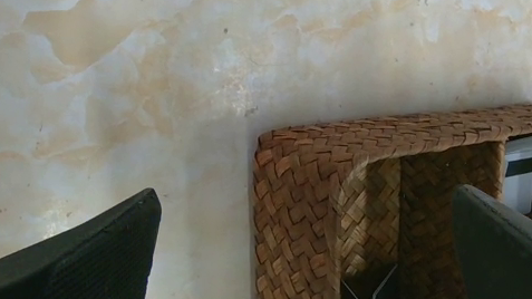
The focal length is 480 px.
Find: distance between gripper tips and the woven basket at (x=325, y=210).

About 2.4 inches.

